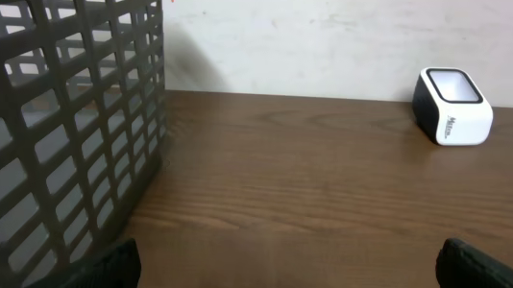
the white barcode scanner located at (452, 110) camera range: 17.9 inches
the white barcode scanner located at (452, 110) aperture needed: 4.7 inches
